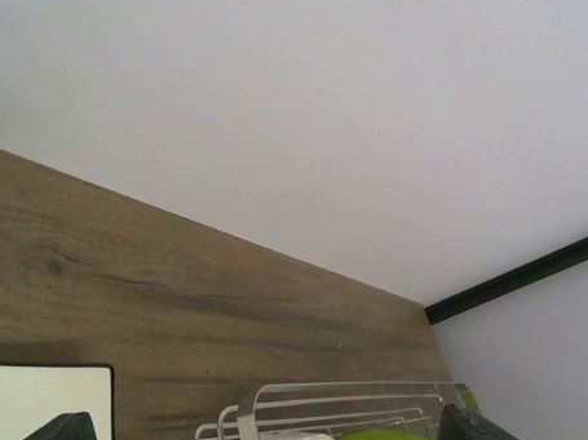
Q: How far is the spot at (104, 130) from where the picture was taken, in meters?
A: ~0.391 meters.
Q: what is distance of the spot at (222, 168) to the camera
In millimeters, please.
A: ~467 millimeters.
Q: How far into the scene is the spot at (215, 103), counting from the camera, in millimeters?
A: ~397 millimeters.
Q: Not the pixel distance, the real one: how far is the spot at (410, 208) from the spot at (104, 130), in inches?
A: ~14.6 inches.
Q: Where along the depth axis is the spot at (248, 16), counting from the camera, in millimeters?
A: ~338 millimeters.
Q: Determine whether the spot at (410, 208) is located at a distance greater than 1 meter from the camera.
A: No.
